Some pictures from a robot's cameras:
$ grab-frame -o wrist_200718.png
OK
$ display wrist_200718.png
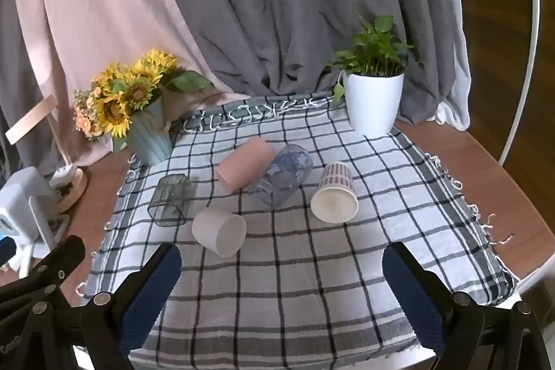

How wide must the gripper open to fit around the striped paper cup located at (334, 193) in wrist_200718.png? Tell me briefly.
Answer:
Around 6.7 cm, I'd say.
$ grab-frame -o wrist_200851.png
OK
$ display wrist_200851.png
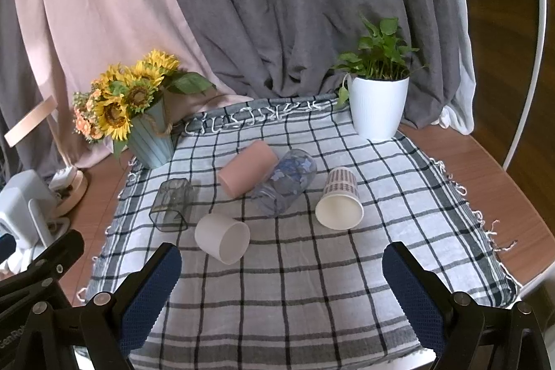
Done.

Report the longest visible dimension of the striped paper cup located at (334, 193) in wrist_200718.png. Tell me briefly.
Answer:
Probably 9.6 cm.
